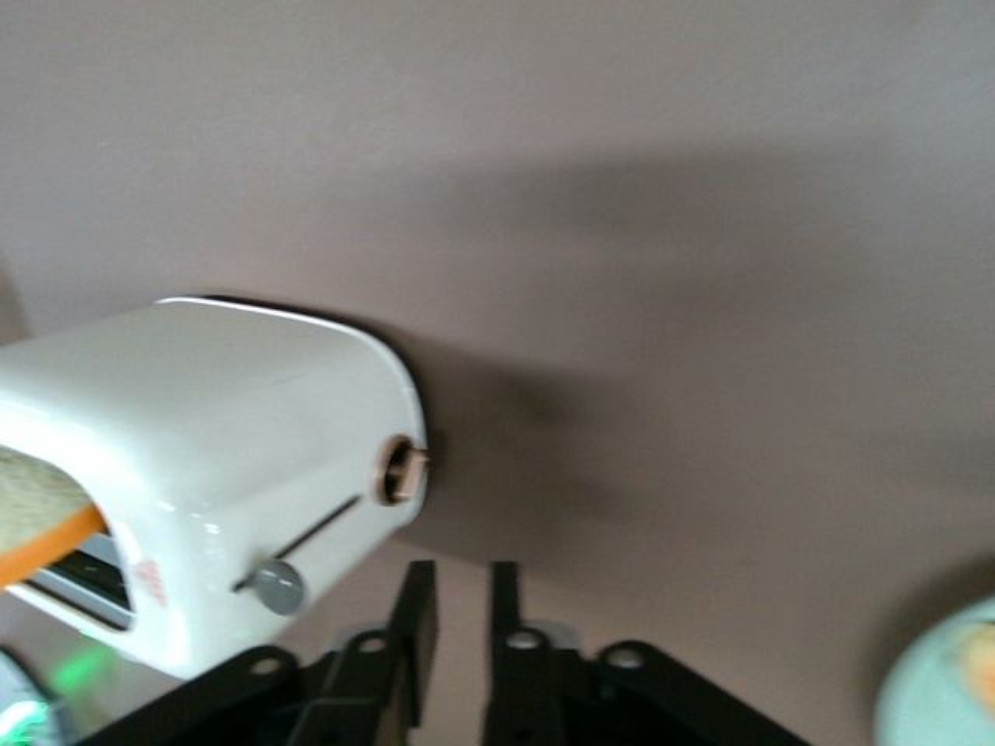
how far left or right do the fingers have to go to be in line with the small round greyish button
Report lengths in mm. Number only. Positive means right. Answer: -79
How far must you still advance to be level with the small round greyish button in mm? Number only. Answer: 73
